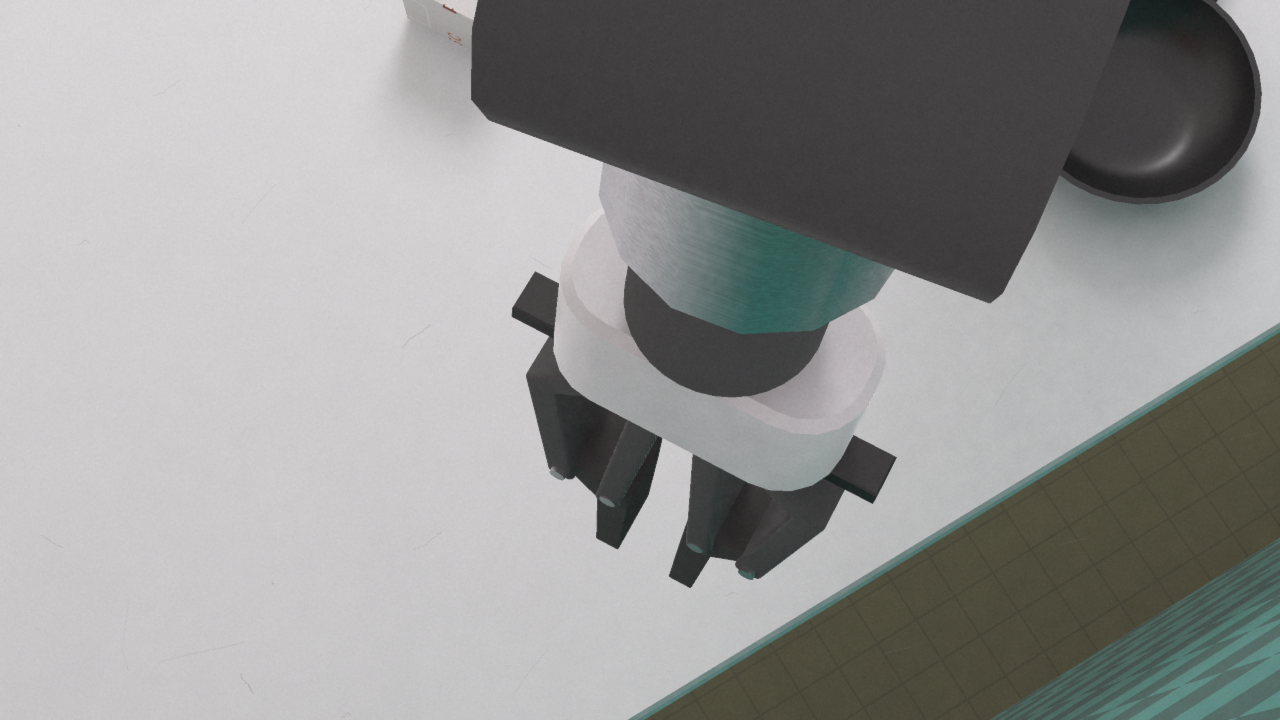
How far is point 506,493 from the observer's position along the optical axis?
84.2 centimetres

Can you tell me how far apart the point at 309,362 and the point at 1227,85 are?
43.4cm

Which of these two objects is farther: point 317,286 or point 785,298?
point 317,286

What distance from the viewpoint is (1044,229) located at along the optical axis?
0.874m

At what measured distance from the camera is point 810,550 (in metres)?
0.836

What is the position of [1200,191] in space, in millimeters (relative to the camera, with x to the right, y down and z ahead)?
(248, -74, 849)

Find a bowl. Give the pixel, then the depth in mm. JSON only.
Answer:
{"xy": [1168, 105], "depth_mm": 885}

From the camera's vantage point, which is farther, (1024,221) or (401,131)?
(401,131)

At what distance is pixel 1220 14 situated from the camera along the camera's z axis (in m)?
0.870

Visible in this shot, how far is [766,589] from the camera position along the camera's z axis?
832mm

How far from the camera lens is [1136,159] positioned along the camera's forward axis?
878 millimetres

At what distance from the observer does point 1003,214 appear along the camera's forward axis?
0.267 metres

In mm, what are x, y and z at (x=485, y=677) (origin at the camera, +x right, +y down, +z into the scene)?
(-66, 136, 822)

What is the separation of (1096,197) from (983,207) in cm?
63.4

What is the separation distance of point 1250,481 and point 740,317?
4.300ft

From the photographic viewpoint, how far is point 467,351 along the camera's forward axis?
85.9 centimetres

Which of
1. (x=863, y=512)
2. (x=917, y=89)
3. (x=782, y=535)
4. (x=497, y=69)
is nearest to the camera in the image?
(x=917, y=89)

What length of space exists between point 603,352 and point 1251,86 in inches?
21.51
